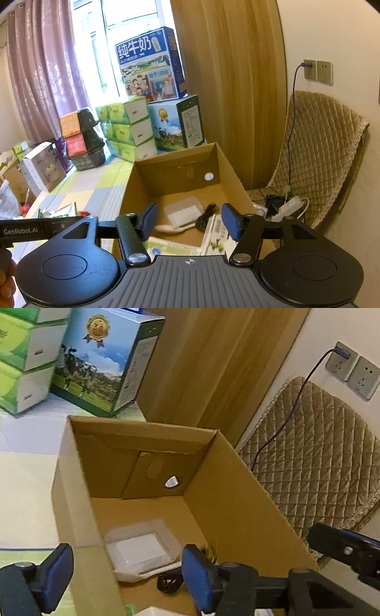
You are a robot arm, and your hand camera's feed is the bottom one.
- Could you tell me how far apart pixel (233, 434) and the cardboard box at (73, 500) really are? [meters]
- 0.809 m.
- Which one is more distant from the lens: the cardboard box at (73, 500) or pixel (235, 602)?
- The cardboard box at (73, 500).
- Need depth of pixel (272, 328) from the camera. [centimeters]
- 83.5 cm.
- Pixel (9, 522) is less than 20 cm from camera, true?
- No.
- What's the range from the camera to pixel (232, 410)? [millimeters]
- 978 mm.
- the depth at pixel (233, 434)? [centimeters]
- 104.6 cm.
